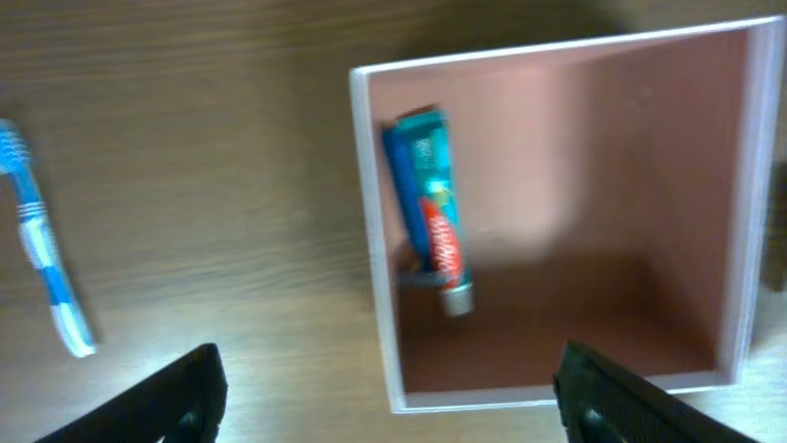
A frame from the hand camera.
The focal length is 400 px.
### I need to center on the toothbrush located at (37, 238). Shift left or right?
left

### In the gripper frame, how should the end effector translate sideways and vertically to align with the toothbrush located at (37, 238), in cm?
left 27.5 centimeters / down 7.2 centimeters

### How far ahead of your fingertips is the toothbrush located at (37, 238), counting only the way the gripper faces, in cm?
19.6 centimeters

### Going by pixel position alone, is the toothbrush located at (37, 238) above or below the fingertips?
above

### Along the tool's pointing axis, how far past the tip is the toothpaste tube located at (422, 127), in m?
0.206 meters

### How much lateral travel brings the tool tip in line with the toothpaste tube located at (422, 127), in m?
right 0.019 meters

